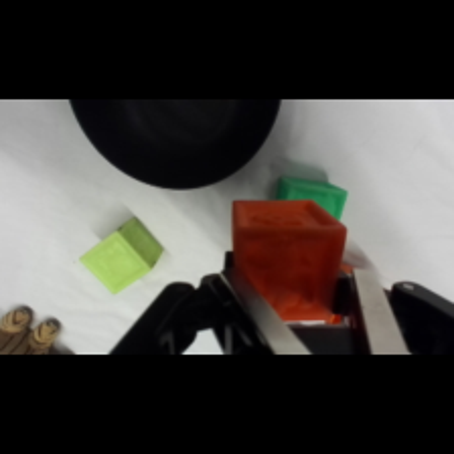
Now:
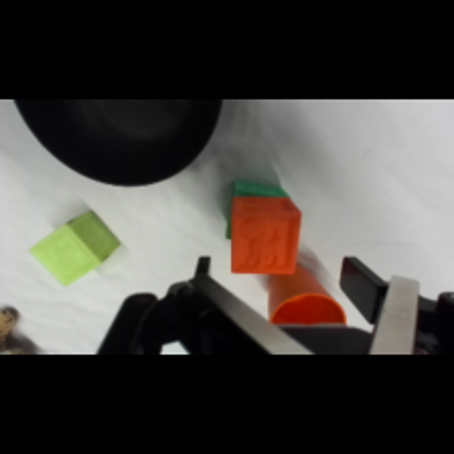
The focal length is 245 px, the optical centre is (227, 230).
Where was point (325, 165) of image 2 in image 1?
[374, 159]
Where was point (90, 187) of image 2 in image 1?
[134, 194]
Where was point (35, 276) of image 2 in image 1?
[78, 286]
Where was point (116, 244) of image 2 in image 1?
[160, 250]
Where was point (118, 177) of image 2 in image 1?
[172, 180]
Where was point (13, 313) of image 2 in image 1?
[56, 324]
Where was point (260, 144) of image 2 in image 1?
[307, 142]
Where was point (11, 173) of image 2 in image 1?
[56, 183]
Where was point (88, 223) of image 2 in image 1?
[134, 230]
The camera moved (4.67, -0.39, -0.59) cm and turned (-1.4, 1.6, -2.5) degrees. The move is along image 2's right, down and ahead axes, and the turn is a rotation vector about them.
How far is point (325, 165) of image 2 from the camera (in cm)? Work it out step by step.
Match in image 1: (374, 159)
Lens distortion: small
Without the rotation = (374, 159) rotated by (1.4, -1.6, 2.5) degrees = (369, 160)
Disparity in x = 369 − 325 = 44 px
Pixels from centre = 369 − 227 = 142 px
Depth = (focal length × move right − pixels from centre × move ahead) / disparity = (245 × 4.67 − 142 × (-0.59)) / 44 = (1144.15 − (-83.78)) / 44 = 1227.93 / 44 = 27.9 cm
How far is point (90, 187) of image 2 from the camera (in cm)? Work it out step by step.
Match in image 1: (134, 194)
Lens distortion: small
Without the rotation = (134, 194) rotated by (1.4, -1.6, 2.5) degrees = (128, 183)
Disparity in x = 128 − 90 = 38 px
Pixels from centre = 128 − 227 = -99 px
Depth = (focal length × move right − pixels from centre × move ahead) / disparity = (245 × 4.67 − (-99) × (-0.59)) / 38 = (1144.15 − 58.41) / 38 = 1085.74 / 38 = 28.6 cm
